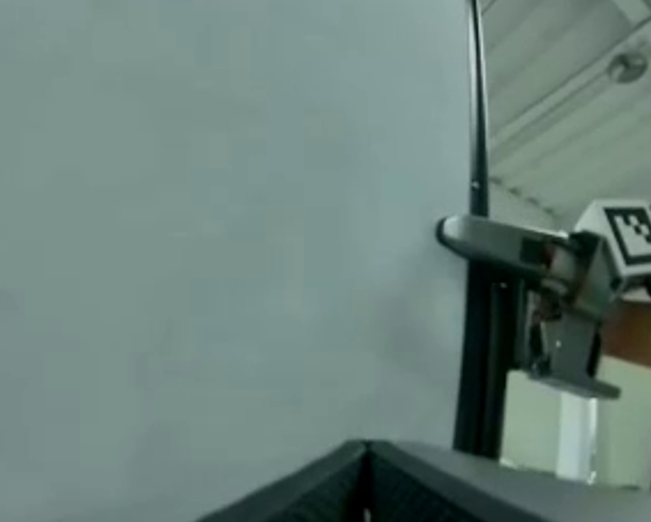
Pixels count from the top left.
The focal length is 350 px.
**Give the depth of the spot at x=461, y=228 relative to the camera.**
Approx. 0.24 m.

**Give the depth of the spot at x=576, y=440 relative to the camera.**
Approx. 2.05 m.

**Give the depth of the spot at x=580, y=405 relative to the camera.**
Approx. 2.14 m.

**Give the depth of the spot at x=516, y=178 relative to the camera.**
Approx. 2.42 m.

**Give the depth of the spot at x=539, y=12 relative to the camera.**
Approx. 1.26 m.

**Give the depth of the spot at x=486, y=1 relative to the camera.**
Approx. 1.30 m.

